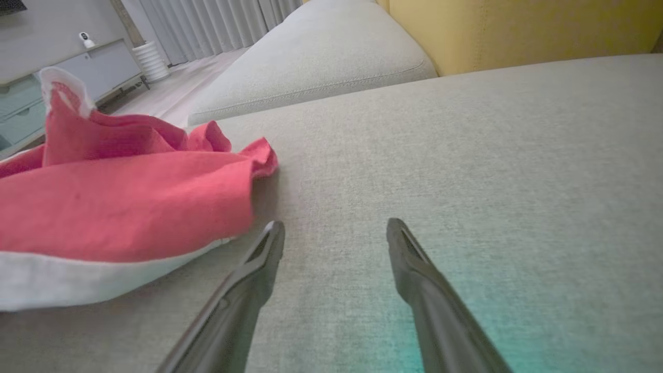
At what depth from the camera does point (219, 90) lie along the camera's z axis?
21.93 inches

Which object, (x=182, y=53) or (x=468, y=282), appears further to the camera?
(x=182, y=53)

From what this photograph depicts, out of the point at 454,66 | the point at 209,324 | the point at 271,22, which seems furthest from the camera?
the point at 271,22

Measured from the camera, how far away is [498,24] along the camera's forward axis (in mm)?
365

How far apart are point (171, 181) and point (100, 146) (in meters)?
0.06

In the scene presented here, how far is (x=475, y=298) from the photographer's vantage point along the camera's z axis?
10.7cm

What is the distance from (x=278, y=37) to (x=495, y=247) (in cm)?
97.4

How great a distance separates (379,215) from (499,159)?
0.288ft

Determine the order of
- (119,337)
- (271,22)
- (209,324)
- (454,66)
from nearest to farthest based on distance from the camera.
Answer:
1. (209,324)
2. (119,337)
3. (454,66)
4. (271,22)

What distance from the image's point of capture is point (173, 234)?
131mm

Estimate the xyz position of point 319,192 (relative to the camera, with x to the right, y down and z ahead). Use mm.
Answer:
(-8, -10, 172)

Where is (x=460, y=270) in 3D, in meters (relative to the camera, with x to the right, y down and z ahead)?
(0.059, 0.029, 0.117)

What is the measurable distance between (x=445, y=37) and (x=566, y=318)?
534 millimetres

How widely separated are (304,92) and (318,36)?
284mm

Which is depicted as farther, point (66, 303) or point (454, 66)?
point (454, 66)

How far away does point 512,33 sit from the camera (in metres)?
0.37

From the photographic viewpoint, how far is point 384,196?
15.7cm

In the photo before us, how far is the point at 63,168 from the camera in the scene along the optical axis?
0.469 feet

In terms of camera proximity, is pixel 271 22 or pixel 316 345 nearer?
pixel 316 345

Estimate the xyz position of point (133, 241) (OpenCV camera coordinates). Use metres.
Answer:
(-0.098, 0.017, 0.124)

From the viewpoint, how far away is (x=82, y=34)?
2.23m

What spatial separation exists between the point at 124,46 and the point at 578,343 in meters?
3.44

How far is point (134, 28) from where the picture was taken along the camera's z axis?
261.0 centimetres
